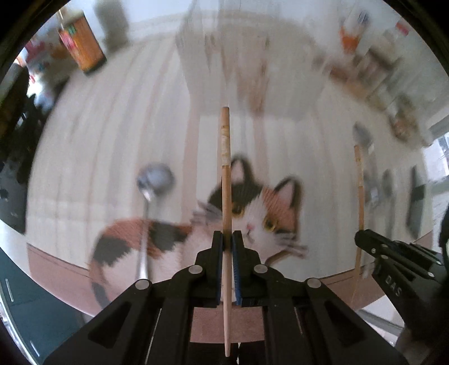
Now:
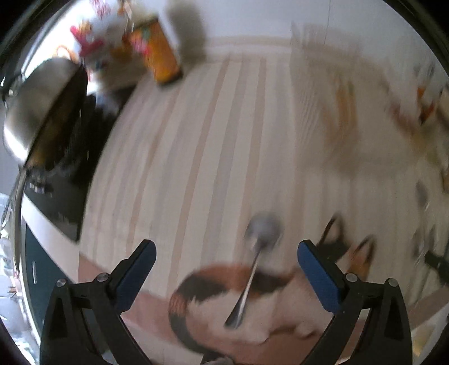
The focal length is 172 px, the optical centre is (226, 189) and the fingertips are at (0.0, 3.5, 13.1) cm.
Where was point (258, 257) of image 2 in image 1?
[152, 205]
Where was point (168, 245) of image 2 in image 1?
[82, 211]
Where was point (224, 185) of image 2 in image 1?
[122, 145]
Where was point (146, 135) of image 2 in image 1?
[69, 118]
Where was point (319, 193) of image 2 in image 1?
[215, 135]
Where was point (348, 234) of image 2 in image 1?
[257, 175]
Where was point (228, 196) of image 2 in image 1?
[125, 154]
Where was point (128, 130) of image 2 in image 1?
[58, 118]
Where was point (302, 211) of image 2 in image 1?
[195, 154]
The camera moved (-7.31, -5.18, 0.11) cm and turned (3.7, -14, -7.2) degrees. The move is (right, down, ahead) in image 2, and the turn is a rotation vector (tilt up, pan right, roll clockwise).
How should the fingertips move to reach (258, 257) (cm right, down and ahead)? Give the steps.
Match in image 1: (152, 205)
Lens distortion: too large to triangulate
Depth by eye ≈ 18.2 cm
Right of the camera ≈ 3.7 cm
Down from the camera ≈ 7.6 cm
Offset = (right, down, depth) - fingertips = (3.7, 7.6, 18.2) - (0.0, 3.5, 13.1) = (3.7, 4.1, 5.1) cm
Would closing now pinch that exact spot? no
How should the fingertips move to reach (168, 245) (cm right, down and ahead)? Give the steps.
Match in image 1: (82, 211)
Lens distortion: too large to triangulate
Depth by eye ≈ 20.2 cm
Right of the camera ≈ -7.4 cm
Down from the camera ≈ 7.0 cm
Offset = (right, down, depth) - fingertips = (-7.4, 7.0, 20.2) - (0.0, 3.5, 13.1) = (-7.4, 3.5, 7.1) cm
Would closing now pinch that exact spot? no
